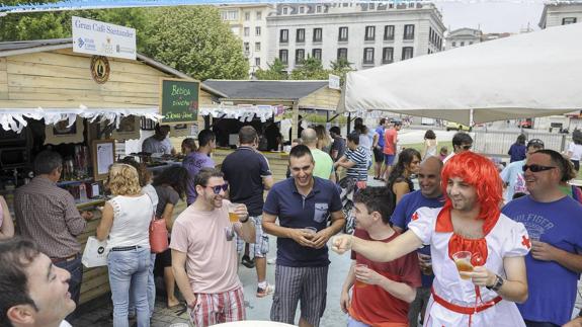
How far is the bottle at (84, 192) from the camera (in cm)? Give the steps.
Edge pixels: (82, 183), (84, 201)
True size ≈ 22.9 cm
Apparent size = sqrt((84 - 82)^2 + (201 - 183)^2) = 18 px
Focal length ≈ 430 px
Distance from the camera = focal length * true size / apparent size = 430 * 22.9 / 18 = 547.1 cm
